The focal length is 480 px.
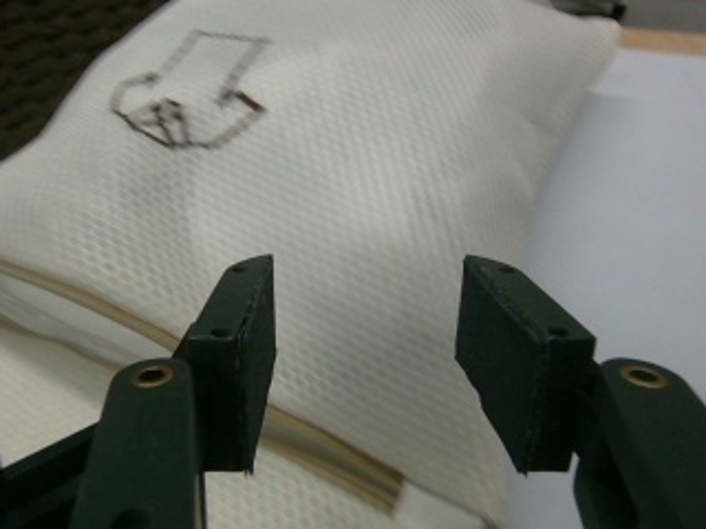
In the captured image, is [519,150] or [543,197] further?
[543,197]

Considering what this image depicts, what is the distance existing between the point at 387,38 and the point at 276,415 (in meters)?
0.17

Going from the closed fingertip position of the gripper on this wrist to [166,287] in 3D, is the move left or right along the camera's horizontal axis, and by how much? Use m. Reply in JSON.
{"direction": "left", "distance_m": 0.069}

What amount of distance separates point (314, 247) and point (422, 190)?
4.5 cm

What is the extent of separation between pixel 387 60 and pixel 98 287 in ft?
0.49

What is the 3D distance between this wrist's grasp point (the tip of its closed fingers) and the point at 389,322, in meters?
0.05

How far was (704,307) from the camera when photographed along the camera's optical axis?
19.9 centimetres

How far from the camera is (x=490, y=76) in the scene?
0.693ft

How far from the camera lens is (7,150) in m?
0.29

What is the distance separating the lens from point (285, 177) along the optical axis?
178mm

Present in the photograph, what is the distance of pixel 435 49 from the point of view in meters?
0.21

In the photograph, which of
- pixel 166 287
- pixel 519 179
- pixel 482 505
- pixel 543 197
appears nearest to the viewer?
pixel 482 505

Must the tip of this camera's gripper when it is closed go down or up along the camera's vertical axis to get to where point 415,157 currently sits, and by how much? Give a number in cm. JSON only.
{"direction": "up", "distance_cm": 4.9}

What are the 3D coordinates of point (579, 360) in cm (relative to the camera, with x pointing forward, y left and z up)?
(7.3, -3.3, -1.4)

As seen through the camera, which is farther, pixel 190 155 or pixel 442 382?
pixel 190 155

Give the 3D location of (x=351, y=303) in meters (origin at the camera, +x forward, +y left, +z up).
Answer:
(0.159, 0.001, -0.013)

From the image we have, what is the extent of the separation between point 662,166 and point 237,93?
0.22 meters

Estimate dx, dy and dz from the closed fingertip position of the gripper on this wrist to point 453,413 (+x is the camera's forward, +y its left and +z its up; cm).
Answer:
(3.7, -2.8, -3.7)

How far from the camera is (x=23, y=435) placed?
0.555 feet

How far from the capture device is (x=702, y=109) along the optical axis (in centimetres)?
29.6

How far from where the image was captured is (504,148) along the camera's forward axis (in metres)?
0.20

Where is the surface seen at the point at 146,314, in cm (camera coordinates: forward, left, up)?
(16.3, 7.2, -1.7)

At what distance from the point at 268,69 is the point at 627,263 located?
0.583ft

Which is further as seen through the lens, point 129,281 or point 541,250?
point 541,250

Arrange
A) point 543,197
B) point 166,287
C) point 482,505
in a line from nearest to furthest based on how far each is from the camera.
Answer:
point 482,505 → point 166,287 → point 543,197

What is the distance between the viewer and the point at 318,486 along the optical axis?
0.15 m

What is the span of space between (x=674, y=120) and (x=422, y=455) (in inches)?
10.26
